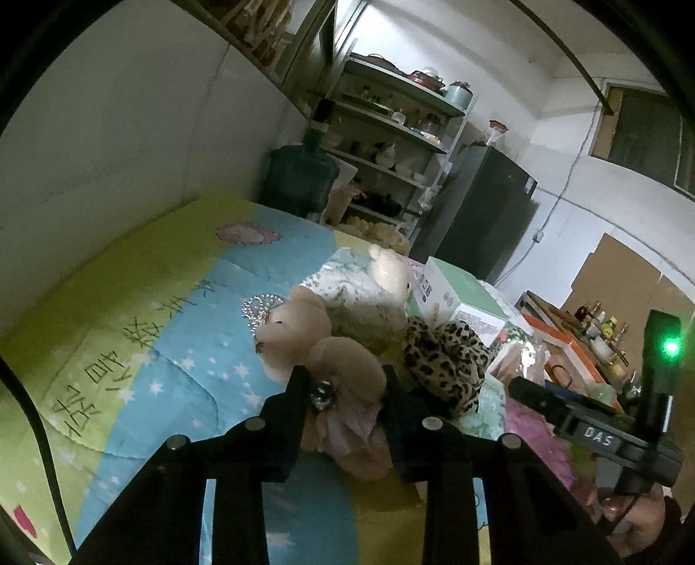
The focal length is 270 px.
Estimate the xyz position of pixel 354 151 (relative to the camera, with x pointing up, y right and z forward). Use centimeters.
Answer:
(115.3, 6.8, 178.5)

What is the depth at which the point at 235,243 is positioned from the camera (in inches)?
11.01

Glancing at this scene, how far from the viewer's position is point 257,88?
1.340 ft

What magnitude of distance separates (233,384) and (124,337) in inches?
3.25

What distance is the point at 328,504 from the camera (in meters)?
0.10

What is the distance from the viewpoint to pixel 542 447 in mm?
178

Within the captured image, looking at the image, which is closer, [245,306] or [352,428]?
[352,428]

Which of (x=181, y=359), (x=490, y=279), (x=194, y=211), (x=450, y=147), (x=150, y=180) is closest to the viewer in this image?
(x=181, y=359)

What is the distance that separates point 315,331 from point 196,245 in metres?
0.20

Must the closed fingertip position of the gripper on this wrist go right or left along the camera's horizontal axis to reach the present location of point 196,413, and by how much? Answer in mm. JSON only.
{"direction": "left", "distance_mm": 78}

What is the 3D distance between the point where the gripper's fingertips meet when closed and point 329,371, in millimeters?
29

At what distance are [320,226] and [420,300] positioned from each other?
23.9 centimetres

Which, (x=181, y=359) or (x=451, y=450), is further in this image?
(x=181, y=359)

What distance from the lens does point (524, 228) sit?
1886 mm

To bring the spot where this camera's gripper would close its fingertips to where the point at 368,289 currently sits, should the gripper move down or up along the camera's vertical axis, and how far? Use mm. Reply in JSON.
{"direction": "up", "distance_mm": 43}

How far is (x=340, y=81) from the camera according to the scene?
1587 mm

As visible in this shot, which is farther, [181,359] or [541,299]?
[541,299]

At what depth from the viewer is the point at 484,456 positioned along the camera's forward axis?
6.0 centimetres

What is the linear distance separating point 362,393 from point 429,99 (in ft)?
7.40

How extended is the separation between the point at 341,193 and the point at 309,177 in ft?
1.56

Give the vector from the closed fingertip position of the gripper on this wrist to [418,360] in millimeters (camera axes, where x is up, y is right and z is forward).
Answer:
(4, 40, 9)

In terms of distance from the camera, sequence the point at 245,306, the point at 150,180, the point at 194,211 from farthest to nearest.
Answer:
1. the point at 194,211
2. the point at 150,180
3. the point at 245,306

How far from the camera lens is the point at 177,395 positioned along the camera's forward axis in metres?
0.12

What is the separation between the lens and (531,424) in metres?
0.20

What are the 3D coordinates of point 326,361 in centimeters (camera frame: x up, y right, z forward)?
(-2.3, -0.7, 10.5)

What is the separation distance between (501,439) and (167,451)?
97 millimetres

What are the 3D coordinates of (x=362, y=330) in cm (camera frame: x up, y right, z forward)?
(-1.7, 1.1, 16.5)
